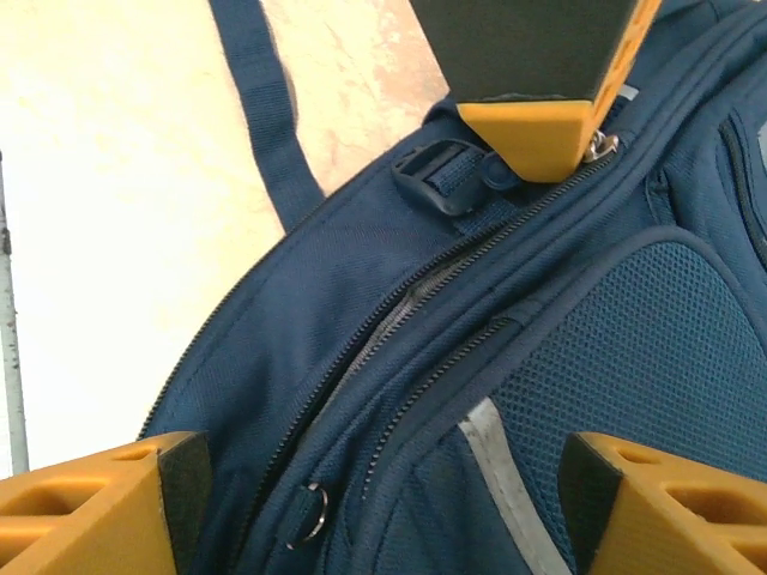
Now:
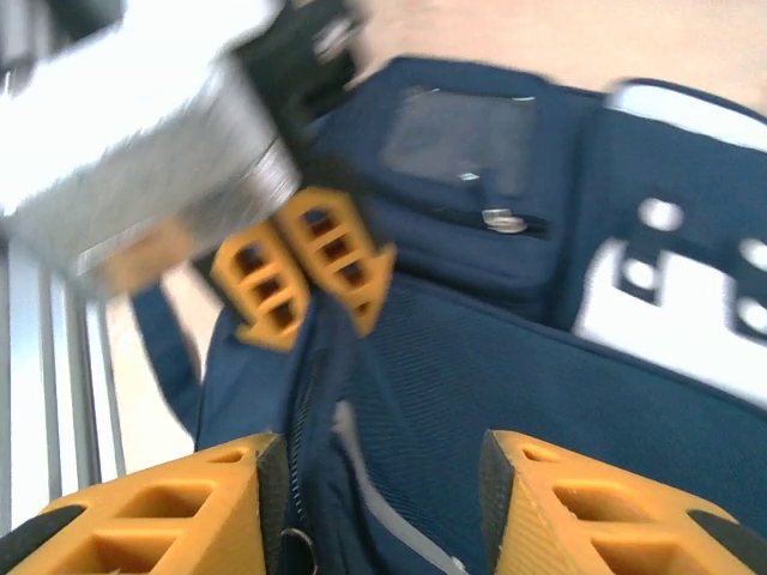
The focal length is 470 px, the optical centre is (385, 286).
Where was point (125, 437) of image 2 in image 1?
[32, 358]
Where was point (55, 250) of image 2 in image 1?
moved
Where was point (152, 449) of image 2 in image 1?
[78, 383]
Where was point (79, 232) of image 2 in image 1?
moved
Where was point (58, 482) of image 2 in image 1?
out of view
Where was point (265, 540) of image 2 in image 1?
on the gripper
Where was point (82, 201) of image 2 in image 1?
moved
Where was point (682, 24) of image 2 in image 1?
out of view
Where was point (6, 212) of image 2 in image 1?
moved
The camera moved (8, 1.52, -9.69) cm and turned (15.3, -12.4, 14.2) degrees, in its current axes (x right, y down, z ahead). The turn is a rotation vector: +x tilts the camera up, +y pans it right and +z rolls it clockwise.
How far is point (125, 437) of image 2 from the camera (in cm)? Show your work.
Same point in image 1: (32, 358)
Lens distortion: small
Without the rotation = (32, 358) rotated by (-15.3, 12.4, -14.2) degrees = (186, 549)
Disparity in y = 549 − 437 = 112 px
Pixels from centre = 549 − 286 = 263 px
Depth = (focal length × move down − pixels from centre × move ahead) ÷ disparity = (470 × 1.52 − 263 × (-9.69)) ÷ 112 = (714.4 − (-2548.47)) ÷ 112 = 3262.87 ÷ 112 = 29.1 cm
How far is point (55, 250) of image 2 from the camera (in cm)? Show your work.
Same point in image 1: it moved, so can't triangulate
Depth ≈ 6.2 cm
